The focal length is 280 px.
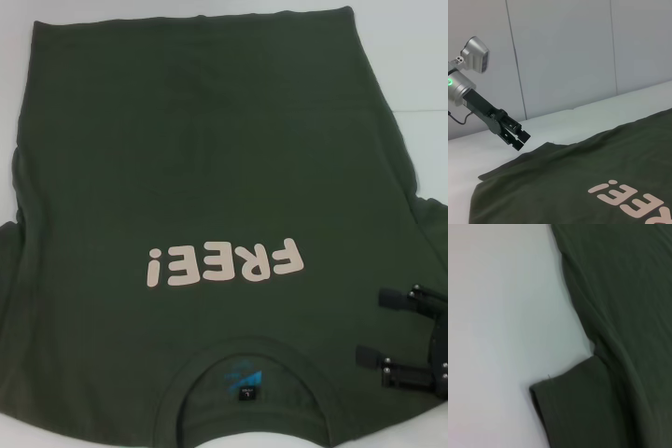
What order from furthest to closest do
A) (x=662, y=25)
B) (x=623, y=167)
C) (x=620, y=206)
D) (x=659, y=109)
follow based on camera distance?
1. (x=662, y=25)
2. (x=659, y=109)
3. (x=623, y=167)
4. (x=620, y=206)

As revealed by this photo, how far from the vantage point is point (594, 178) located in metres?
0.461

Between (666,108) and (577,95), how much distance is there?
0.332 meters

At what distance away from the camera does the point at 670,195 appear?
384mm

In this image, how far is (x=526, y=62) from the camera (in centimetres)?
92.2

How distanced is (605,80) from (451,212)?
0.778 m

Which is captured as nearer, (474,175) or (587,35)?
(474,175)

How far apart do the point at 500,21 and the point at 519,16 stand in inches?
2.39

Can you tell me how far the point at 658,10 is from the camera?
1137 mm

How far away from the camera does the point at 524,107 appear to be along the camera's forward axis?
944 mm

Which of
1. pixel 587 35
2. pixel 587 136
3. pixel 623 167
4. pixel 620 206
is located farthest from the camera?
pixel 587 35

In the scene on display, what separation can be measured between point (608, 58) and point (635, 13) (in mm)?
204

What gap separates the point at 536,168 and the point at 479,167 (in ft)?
0.468

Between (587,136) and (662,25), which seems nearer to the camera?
(587,136)

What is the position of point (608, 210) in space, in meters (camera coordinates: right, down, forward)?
(0.063, 0.129, 0.371)

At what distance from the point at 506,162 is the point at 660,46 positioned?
0.869 metres

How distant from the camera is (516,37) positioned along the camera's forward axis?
89.5cm

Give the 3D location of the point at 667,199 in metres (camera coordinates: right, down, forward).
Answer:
(0.142, 0.116, 0.375)

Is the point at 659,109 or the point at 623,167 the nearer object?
the point at 623,167

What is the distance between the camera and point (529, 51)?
92.1 centimetres

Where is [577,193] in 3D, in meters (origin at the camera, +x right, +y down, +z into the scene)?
(0.027, 0.122, 0.423)

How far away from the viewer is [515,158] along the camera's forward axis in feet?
2.001

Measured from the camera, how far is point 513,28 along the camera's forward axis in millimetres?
887
